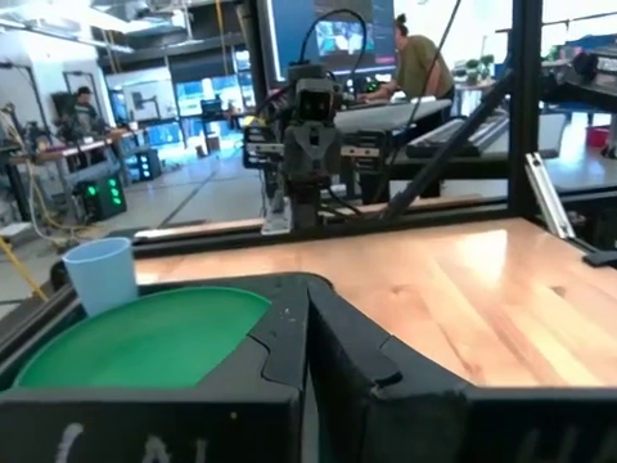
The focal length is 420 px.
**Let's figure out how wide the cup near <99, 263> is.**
72 millimeters

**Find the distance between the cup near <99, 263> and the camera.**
477 millimeters

